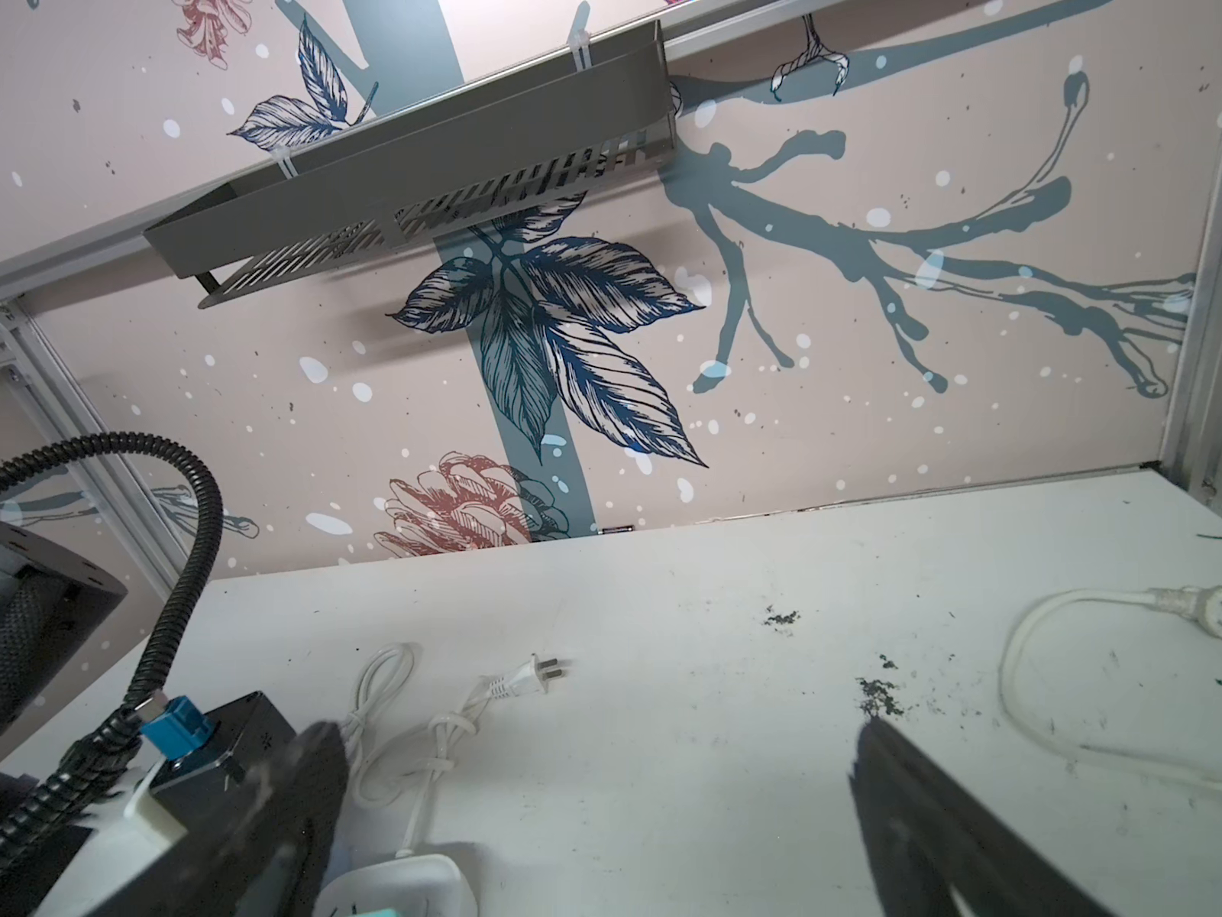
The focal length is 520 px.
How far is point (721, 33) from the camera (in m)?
0.377
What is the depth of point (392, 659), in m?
0.501
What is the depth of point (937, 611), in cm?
38.8
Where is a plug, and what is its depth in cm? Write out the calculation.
Position in the image: (528, 679)
Edge pixels: (497, 698), (557, 661)
Size in pixels = √((557 - 497)² + (698 - 661)²) = 70 px
Actual size ≈ 5.6 cm
Distance = focal length · actual size / size in pixels = 520 · 5.6 / 70 = 41.6 cm
